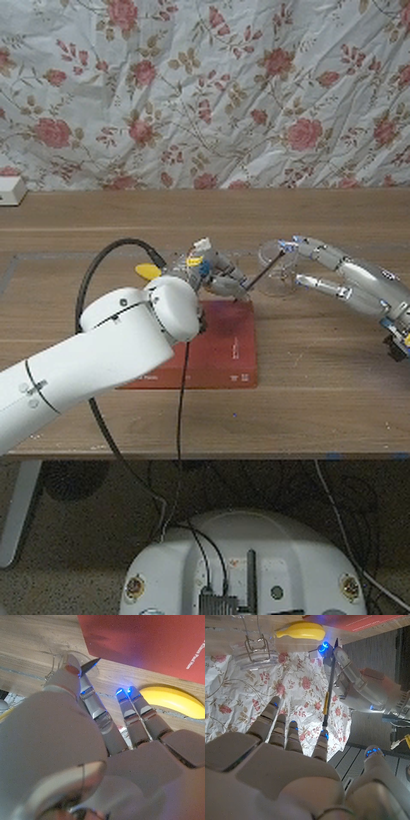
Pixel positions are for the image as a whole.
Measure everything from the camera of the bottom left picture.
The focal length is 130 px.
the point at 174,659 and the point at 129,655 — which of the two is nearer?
the point at 174,659

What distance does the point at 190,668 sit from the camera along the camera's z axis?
14.3 centimetres

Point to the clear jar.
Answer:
[87,659]

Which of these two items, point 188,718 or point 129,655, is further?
point 188,718

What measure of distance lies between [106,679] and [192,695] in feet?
0.614

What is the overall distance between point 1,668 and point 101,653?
0.452 meters

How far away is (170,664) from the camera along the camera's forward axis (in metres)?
0.150

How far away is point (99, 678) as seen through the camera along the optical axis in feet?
1.010

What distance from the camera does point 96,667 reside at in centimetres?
27.3

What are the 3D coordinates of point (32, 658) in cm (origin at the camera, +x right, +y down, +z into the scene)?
(-16.8, -13.3, 34.3)

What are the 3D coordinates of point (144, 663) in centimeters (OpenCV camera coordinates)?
(5.7, -6.6, 16.5)

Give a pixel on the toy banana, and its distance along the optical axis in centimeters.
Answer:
(174,701), 23.2 centimeters

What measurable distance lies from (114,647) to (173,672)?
0.083 metres

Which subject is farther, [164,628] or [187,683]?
[187,683]

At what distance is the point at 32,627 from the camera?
24.7 centimetres

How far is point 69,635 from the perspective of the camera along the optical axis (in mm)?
227

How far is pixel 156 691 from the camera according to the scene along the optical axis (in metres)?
0.240

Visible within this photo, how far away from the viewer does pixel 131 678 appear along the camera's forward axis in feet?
0.861

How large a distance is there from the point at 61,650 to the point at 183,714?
0.316 m
